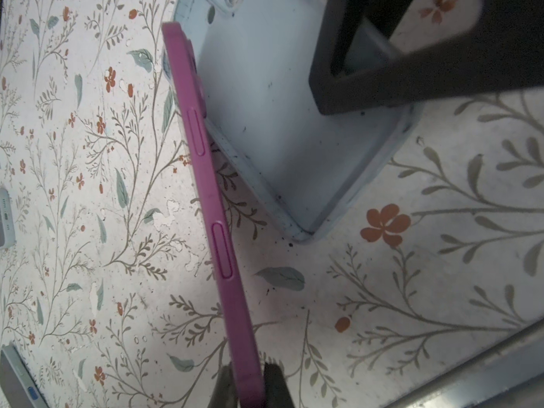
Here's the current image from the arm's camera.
From the wrist camera view, how far is the slim pink phone at x=253, y=382 from the fingertips, in millimeters? Return JSON.
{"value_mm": 22}
